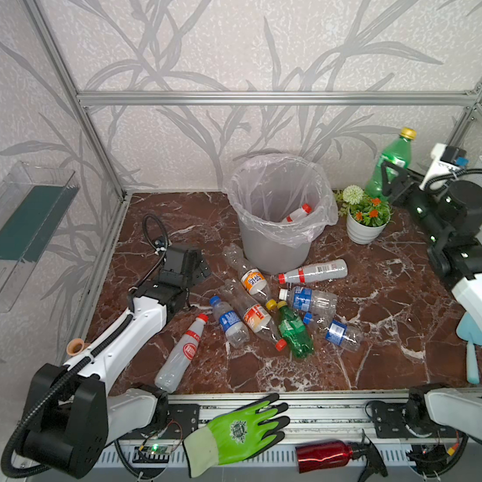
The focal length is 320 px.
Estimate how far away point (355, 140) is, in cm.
111.4
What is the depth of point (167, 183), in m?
1.246
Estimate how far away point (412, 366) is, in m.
0.835
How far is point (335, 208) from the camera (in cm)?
87.2
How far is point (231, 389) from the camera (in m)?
0.798
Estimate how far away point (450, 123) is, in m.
1.052
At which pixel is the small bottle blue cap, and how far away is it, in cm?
(231, 323), 85.2 cm
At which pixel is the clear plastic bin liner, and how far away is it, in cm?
(285, 200), 102.3 cm
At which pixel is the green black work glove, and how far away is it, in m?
(256, 427), 0.731 m
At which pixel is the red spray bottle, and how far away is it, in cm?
(347, 450), 68.4 cm
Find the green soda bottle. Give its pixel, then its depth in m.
(292, 327), 0.861 m
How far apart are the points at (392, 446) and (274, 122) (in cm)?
92.8
